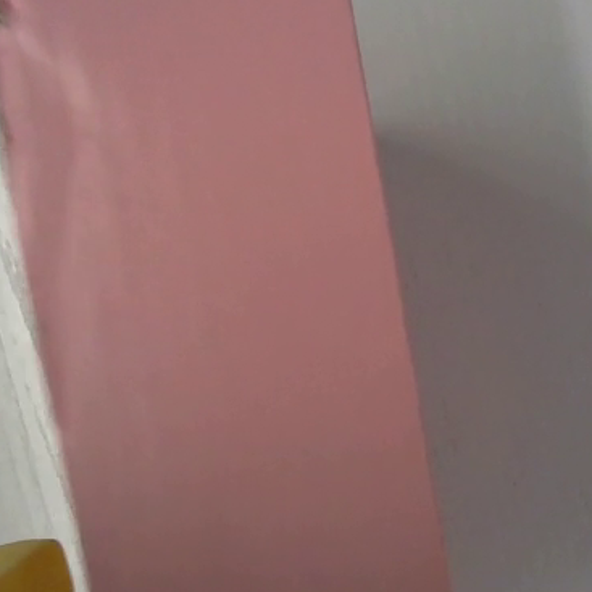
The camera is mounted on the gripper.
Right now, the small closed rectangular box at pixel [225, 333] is 44 millimetres from the gripper tips.
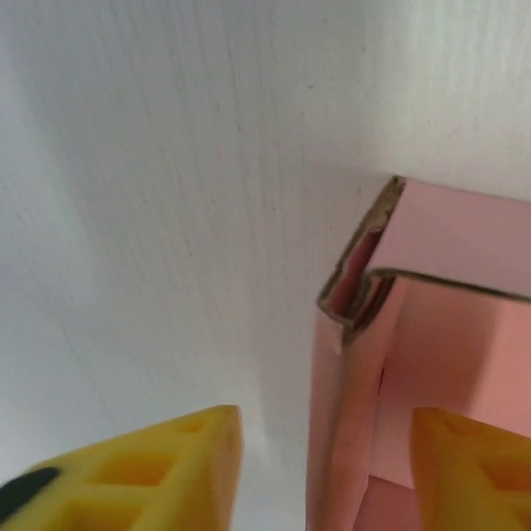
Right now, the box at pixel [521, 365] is 45 millimetres from the gripper tips.
